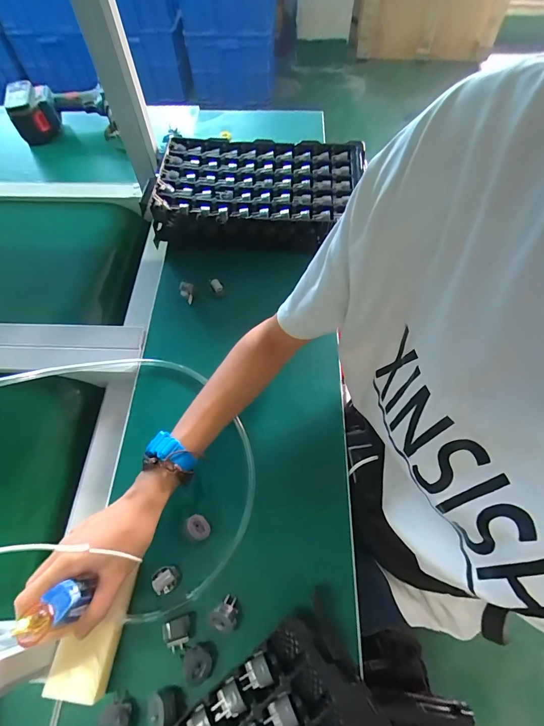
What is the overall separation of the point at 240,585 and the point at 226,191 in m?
0.56

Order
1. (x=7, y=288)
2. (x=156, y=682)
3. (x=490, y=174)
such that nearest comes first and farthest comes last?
(x=490, y=174)
(x=156, y=682)
(x=7, y=288)

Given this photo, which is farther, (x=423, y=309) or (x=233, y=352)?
(x=233, y=352)

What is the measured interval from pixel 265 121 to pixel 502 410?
0.96m

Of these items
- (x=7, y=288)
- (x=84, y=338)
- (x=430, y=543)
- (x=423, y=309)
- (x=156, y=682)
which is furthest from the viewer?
(x=7, y=288)

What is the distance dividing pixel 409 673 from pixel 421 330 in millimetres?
711

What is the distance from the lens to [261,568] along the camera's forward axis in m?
0.39

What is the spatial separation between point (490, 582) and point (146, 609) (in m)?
0.33

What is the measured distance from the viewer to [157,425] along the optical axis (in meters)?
0.48

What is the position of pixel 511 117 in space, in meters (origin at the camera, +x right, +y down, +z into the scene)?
(0.130, -0.133, 0.188)

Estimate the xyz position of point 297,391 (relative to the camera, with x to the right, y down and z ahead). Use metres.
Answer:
(0.034, 0.038, 0.460)

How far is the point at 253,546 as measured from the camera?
40.4 cm

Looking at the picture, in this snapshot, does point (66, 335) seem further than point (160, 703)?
Yes

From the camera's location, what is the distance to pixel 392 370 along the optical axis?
0.33 metres

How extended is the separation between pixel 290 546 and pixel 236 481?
9.7cm

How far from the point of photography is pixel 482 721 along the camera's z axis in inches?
35.40

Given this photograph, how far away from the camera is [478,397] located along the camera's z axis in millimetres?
235

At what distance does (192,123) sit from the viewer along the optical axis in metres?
0.81

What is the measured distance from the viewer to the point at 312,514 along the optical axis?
426mm

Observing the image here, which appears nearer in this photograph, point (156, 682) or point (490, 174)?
point (490, 174)

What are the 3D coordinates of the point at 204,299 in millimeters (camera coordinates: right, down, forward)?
(-115, -108, 589)

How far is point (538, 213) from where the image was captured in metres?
0.18

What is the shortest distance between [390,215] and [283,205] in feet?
1.15
